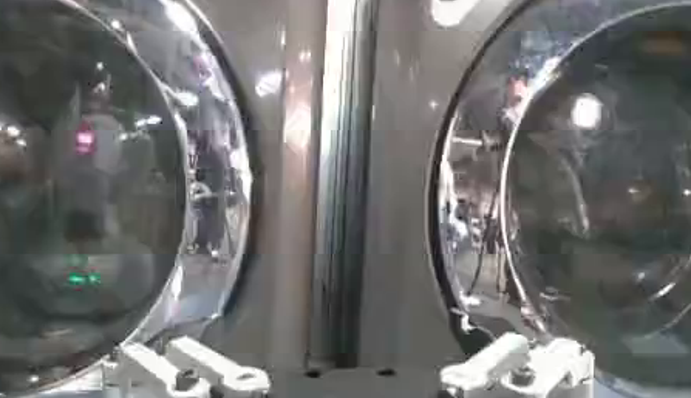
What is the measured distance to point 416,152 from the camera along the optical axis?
1.892ft

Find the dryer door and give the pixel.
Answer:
[17, 185]

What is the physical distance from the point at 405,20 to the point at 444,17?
43 mm

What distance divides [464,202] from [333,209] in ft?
0.502

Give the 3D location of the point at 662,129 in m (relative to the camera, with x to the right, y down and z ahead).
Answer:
(0.403, -0.088, 0.671)

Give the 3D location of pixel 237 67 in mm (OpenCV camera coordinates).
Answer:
(-121, -145, 562)

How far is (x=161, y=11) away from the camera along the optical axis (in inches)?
21.14

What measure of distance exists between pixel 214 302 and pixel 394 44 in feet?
1.169

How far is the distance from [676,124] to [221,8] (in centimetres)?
58.2

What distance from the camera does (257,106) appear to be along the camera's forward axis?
569mm

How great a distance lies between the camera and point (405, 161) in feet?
1.897

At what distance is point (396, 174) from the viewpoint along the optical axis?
58.1 centimetres

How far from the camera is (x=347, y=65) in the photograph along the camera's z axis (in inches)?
23.64

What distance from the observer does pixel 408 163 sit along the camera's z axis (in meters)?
0.578

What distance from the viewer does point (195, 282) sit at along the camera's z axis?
0.564 metres
